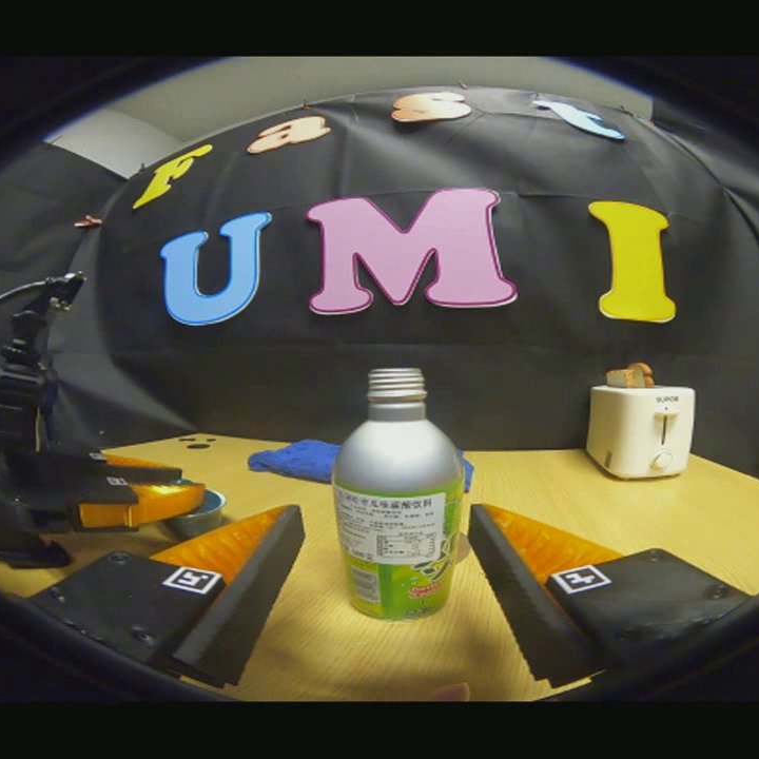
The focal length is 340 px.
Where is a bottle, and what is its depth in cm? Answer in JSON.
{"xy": [396, 465], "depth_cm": 14.2}
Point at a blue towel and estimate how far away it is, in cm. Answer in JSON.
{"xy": [303, 460], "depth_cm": 48.3}
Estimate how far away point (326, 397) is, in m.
0.62
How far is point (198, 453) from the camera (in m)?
0.55
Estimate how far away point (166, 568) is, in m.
0.07
